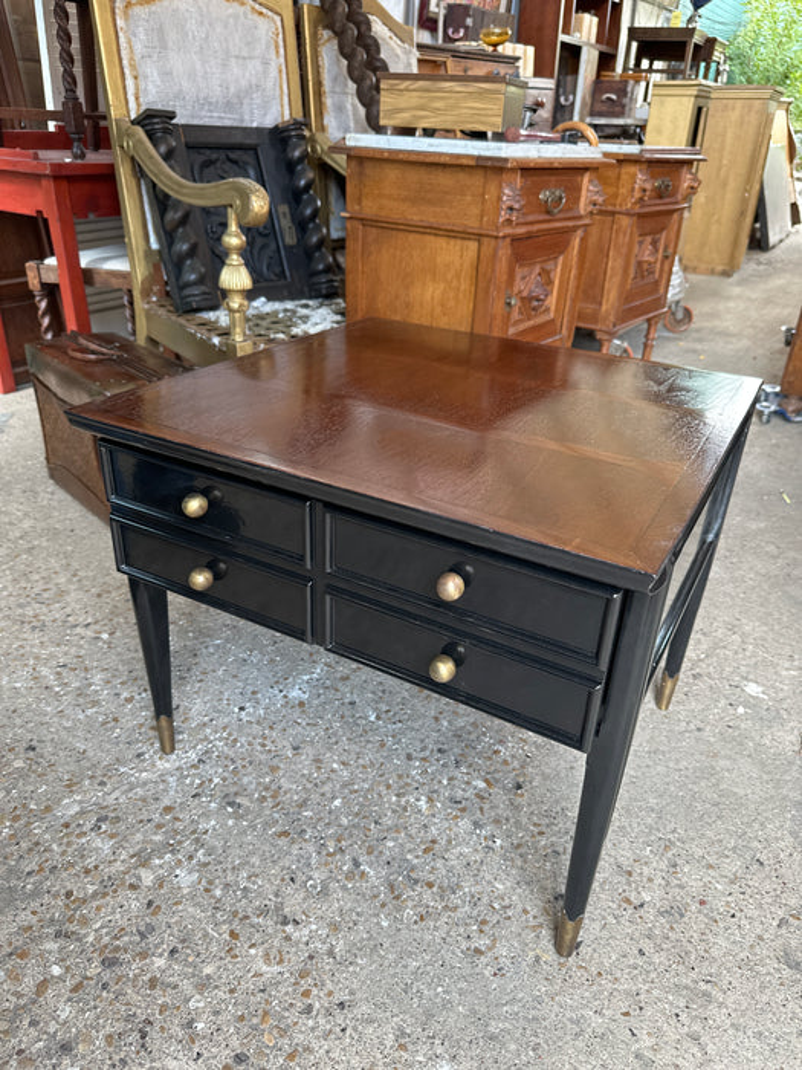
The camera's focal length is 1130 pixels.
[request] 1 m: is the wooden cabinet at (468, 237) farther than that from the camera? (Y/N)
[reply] Y.
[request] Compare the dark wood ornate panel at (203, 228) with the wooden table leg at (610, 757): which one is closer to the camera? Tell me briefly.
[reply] Should be the wooden table leg.
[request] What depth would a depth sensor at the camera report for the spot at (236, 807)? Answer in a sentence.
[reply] It's roughly 1.54 m from the lens.
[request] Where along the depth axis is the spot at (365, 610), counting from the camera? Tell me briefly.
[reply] Estimated at 1.29 m.
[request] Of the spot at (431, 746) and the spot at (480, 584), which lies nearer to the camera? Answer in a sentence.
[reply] The spot at (480, 584) is closest.
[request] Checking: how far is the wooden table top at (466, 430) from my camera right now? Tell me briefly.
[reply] Roughly 1.38 m.
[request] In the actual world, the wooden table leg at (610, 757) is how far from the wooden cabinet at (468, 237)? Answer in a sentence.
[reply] My estimate is 1.14 m.
